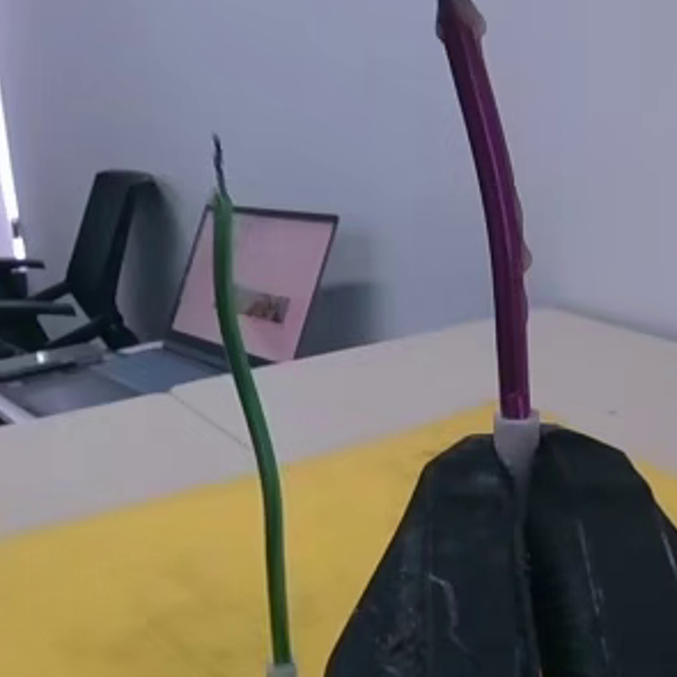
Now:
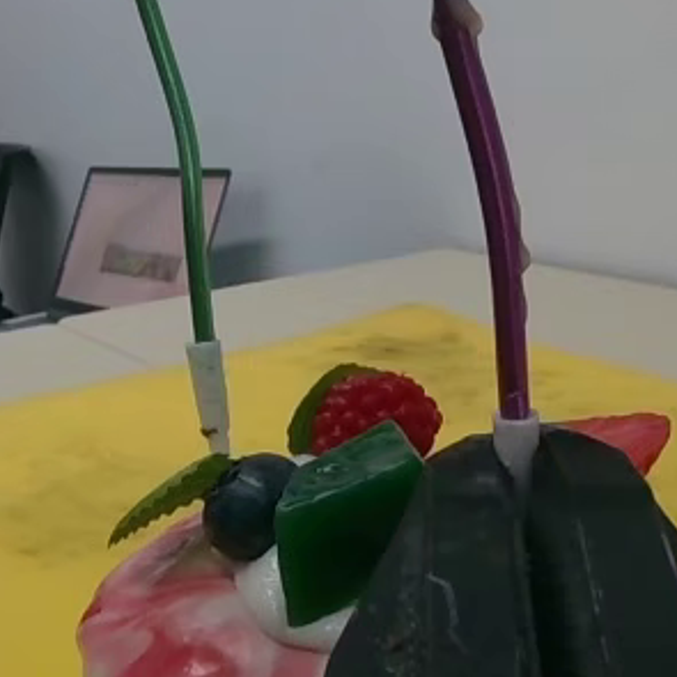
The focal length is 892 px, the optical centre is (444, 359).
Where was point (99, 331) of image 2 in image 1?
[206, 405]
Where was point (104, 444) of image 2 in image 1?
[203, 569]
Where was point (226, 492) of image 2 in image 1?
moved
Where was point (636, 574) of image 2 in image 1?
on the gripper
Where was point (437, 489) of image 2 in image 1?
on the gripper
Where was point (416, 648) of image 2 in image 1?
on the gripper
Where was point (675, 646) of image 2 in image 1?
on the gripper
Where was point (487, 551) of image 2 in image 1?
on the gripper
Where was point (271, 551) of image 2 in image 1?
out of view
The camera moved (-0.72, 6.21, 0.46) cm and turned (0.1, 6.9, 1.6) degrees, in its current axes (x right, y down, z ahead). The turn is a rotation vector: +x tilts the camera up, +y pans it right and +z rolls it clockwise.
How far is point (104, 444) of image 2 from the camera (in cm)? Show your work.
Same point in image 1: (203, 569)
Lens distortion: small
Corrected for the turn = (203, 569) rotated by (-0.1, -6.9, -1.6) degrees = (90, 588)
Disparity in y = 588 − 444 = 144 px
Pixels from centre = 588 − 359 = 229 px
Depth = (focal length × move down − pixels from centre × move ahead) / disparity = (892 × 6.21 − 229 × 0.46) / 144 = (5539.32 − 105.34) / 144 = 5433.98 / 144 = 37.7 cm
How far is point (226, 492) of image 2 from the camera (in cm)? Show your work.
Same point in image 1: it moved, so can't triangulate
Estimated depth ≈ 11.7 cm
